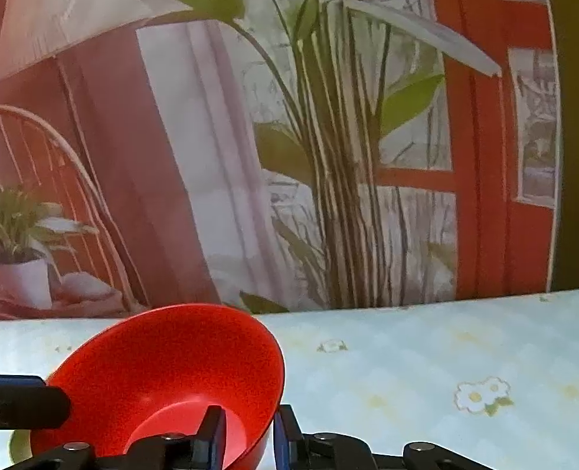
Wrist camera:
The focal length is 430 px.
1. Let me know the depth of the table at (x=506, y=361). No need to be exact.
About 319 mm.
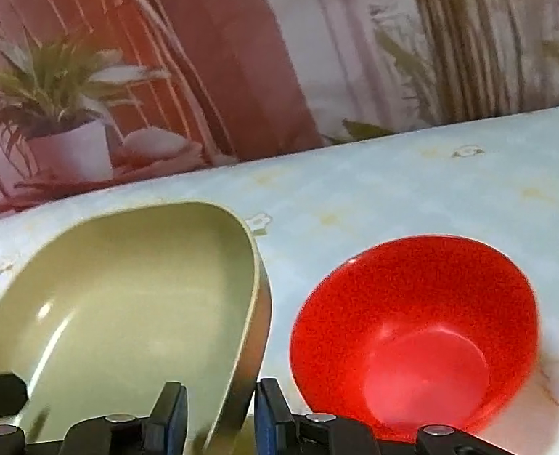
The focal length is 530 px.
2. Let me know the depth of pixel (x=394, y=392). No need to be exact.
About 270 mm.
